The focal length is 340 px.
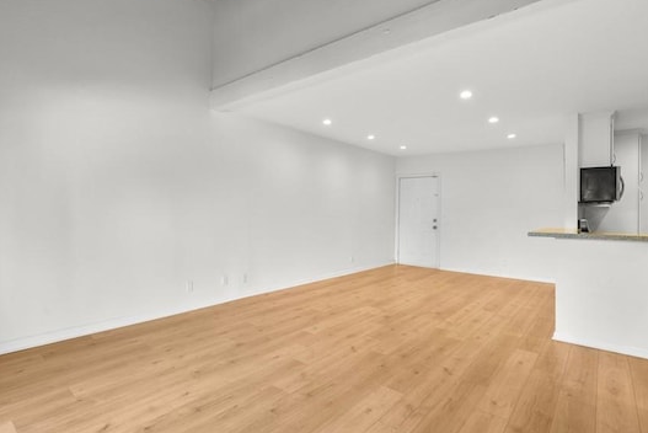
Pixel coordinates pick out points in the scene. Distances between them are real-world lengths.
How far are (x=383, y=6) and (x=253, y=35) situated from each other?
1787 millimetres

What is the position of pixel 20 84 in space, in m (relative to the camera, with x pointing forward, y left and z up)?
(3.07, 2.84, 1.24)

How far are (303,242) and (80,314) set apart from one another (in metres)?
3.31

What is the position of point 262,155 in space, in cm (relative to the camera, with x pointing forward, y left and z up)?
(524, 96, 95)

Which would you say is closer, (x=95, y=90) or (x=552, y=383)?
(x=552, y=383)

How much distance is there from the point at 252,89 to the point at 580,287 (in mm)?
4073

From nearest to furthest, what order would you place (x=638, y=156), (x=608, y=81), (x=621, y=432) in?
(x=621, y=432) → (x=608, y=81) → (x=638, y=156)

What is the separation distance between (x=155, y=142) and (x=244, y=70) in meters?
1.37

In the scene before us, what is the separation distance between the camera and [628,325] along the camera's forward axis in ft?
11.1

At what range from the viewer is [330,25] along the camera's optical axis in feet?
10.4

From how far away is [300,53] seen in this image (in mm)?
3404

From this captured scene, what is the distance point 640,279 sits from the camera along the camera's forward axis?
332cm

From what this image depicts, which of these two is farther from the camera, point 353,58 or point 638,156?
point 638,156

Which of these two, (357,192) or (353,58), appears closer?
(353,58)

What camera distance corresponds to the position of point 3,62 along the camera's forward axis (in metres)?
2.97

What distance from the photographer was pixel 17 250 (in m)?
3.09

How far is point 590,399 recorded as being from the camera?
2.57 m

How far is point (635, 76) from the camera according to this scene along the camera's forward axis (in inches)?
132

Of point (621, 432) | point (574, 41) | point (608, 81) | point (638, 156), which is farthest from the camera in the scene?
point (638, 156)

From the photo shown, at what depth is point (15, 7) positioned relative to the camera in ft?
9.90

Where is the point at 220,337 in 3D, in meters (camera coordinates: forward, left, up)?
(3.56, 1.07, -1.24)

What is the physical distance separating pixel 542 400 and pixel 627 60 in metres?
2.90

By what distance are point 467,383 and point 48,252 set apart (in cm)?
394
